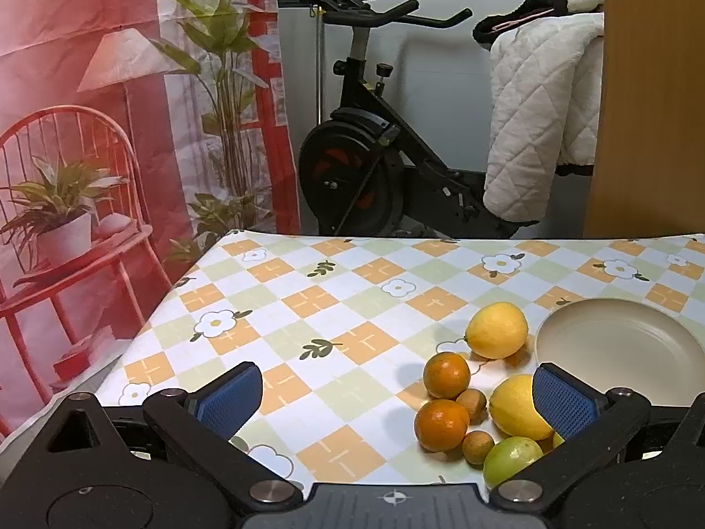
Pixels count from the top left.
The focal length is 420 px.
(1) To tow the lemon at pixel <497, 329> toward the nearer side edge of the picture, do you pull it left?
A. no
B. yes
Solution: A. no
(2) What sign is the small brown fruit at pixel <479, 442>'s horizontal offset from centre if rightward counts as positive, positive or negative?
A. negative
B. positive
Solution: B. positive
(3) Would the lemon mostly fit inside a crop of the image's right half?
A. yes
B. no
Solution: A. yes
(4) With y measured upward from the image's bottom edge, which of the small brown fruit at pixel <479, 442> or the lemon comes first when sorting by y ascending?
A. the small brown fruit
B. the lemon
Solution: A. the small brown fruit
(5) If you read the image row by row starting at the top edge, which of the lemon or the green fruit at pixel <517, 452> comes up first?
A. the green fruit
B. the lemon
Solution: B. the lemon
